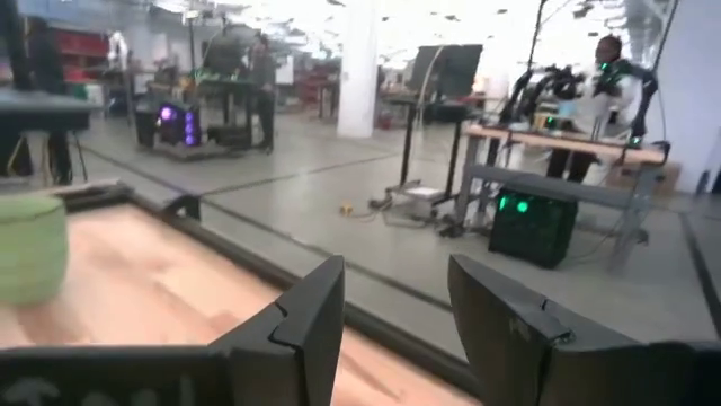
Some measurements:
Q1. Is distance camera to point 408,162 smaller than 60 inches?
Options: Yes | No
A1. No

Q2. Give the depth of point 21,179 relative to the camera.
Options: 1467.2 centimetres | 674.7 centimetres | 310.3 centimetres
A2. 310.3 centimetres

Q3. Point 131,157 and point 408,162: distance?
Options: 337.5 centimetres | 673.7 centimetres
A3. 337.5 centimetres

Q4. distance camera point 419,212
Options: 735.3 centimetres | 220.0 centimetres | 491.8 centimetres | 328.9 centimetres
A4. 328.9 centimetres

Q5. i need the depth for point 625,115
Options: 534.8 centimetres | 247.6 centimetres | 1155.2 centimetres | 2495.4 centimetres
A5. 247.6 centimetres

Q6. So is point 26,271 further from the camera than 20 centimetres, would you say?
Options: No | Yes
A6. Yes

